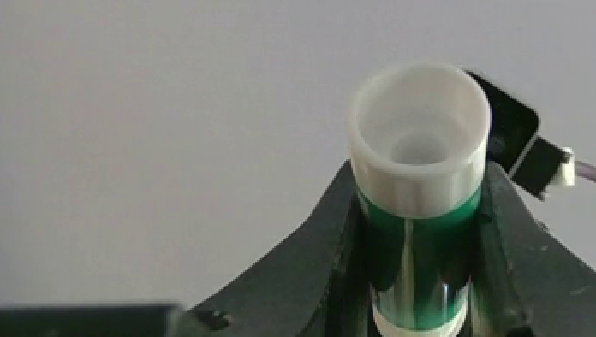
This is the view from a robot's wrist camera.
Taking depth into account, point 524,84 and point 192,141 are 35.0 cm apart.
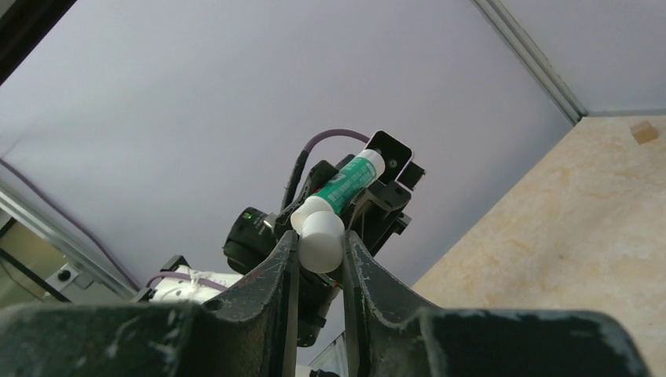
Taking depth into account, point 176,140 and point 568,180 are 79.9 cm apart.
